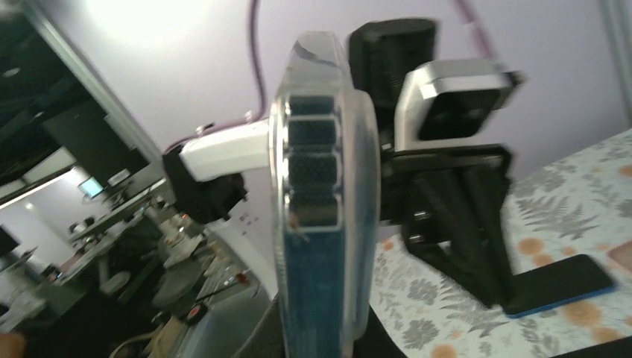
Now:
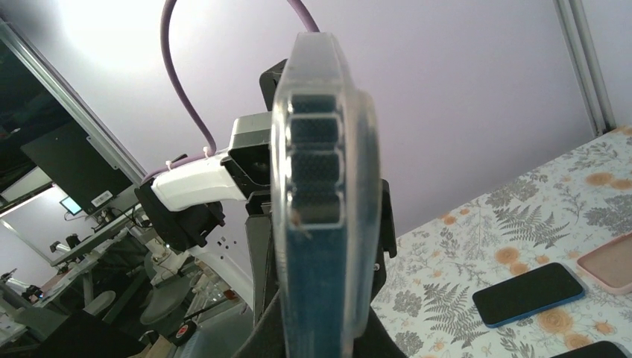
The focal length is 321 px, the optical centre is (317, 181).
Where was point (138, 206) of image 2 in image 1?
[156, 185]
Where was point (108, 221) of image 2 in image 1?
[124, 201]
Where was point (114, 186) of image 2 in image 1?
[131, 165]
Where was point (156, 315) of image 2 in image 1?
[168, 297]
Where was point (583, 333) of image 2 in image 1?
[613, 327]
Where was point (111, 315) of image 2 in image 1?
[125, 297]
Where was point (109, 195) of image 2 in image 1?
[126, 173]
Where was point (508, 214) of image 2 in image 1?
[532, 204]
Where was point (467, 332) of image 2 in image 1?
[486, 321]
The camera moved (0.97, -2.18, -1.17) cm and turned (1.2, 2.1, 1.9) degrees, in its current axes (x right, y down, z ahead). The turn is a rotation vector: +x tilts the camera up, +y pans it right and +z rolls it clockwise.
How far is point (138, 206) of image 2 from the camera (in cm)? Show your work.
Same point in image 1: (156, 185)
Lens distortion: small
Without the rotation = (156, 185) rotated by (-1.2, -2.1, -1.9) degrees = (141, 198)
Shift in y = 198 - 206 = -8 px, too small to triangulate
Estimated depth ≈ 95.2 cm
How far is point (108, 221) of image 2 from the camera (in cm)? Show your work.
Same point in image 1: (124, 201)
Lens distortion: small
Without the rotation = (124, 201) rotated by (-1.2, -2.1, -1.9) degrees = (108, 215)
Shift in y = 215 - 221 = -6 px, too small to triangulate
Estimated depth ≈ 98.2 cm
